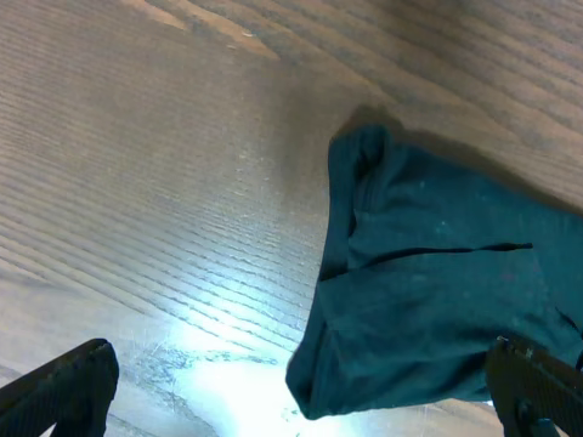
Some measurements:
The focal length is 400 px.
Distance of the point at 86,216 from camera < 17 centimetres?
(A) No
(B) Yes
A
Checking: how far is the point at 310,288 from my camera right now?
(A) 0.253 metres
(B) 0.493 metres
A
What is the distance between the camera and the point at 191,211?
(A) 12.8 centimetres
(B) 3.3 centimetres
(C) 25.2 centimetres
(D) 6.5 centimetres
C
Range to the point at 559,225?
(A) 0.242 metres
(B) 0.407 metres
A
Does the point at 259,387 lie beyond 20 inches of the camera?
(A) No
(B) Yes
A
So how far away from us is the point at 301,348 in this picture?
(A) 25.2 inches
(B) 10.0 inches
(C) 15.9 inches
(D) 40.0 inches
B
